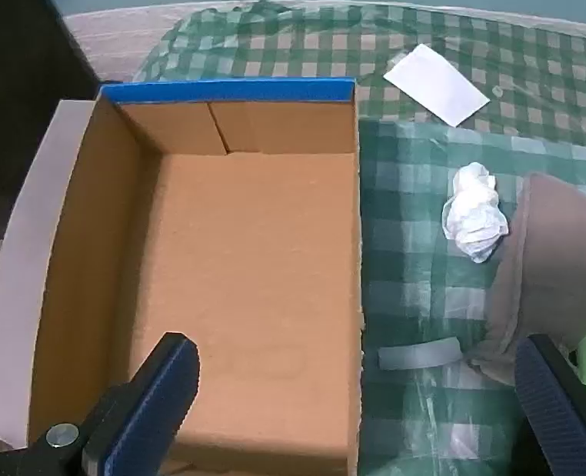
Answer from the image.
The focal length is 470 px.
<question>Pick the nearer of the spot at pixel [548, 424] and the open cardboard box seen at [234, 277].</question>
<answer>spot at pixel [548, 424]</answer>
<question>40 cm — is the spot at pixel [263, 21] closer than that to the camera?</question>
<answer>no</answer>
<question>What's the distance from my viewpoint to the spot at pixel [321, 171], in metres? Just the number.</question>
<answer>0.441</answer>
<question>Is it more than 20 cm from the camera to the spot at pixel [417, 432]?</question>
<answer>yes</answer>
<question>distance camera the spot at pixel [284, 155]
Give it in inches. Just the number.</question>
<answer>17.8</answer>
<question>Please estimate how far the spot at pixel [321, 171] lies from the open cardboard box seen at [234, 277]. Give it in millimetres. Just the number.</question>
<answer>127</answer>
